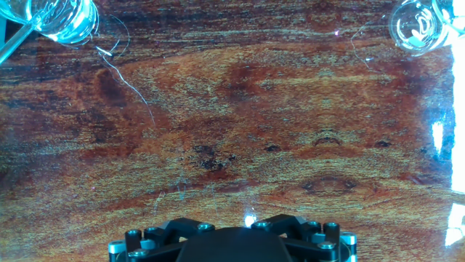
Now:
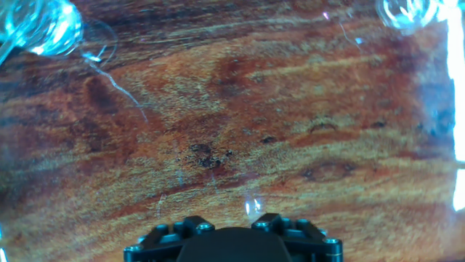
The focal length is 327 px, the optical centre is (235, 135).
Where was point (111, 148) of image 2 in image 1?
[116, 141]
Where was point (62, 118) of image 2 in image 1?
[71, 106]
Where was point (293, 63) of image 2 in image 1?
[304, 75]
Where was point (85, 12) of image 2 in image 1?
[102, 6]
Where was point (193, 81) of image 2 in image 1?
[204, 82]
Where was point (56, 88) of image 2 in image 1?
[68, 76]
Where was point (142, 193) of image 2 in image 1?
[141, 188]
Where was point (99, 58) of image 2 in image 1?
[112, 52]
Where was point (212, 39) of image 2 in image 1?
[226, 44]
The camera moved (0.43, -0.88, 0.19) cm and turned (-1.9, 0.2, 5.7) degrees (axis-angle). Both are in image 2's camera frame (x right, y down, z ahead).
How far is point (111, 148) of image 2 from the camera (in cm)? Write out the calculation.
In image 1: (116, 141)
Lens distortion: small
Corrected for the turn = (116, 141) rotated by (1.9, -0.2, -5.7) degrees = (115, 142)
Shift in y = 142 - 148 = -6 px, too small to triangulate
Depth by eye: about 44.1 cm
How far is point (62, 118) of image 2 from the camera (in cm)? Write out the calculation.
In image 1: (71, 106)
Lens distortion: small
Corrected for the turn = (71, 106) rotated by (1.9, -0.2, -5.7) degrees = (67, 112)
Shift in y = 112 - 118 = -6 px, too small to triangulate
Depth by eye: about 43.8 cm
